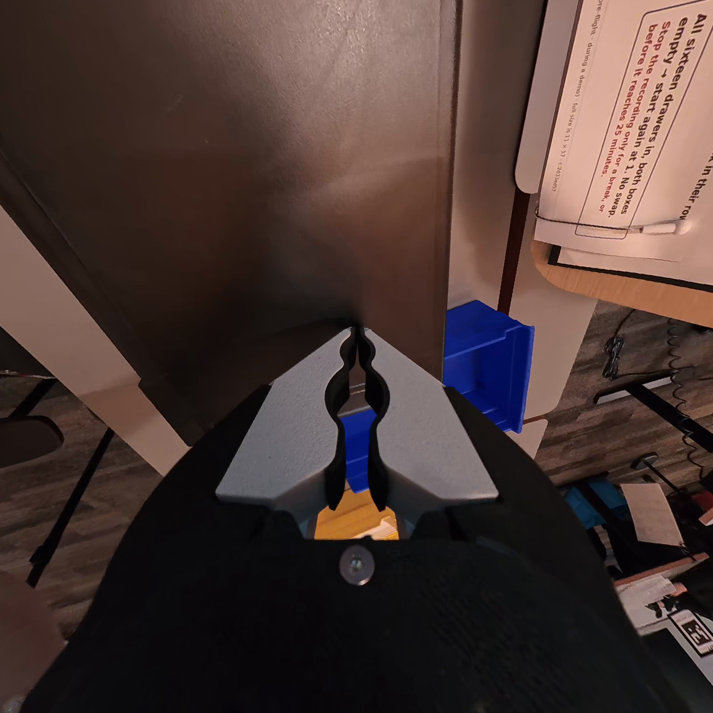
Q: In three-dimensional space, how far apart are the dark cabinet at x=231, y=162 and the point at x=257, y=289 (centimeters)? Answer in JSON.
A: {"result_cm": 4.7}
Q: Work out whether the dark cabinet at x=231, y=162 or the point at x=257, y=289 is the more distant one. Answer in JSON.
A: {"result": "point at x=257, y=289"}
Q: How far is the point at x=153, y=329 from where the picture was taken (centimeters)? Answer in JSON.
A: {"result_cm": 13.1}
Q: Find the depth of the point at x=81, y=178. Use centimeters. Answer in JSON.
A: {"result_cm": 9.6}
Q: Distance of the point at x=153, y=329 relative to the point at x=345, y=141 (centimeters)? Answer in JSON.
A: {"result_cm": 10.9}
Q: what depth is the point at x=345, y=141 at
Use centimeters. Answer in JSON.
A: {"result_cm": 10.7}
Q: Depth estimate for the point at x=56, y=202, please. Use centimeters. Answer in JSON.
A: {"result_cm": 9.9}
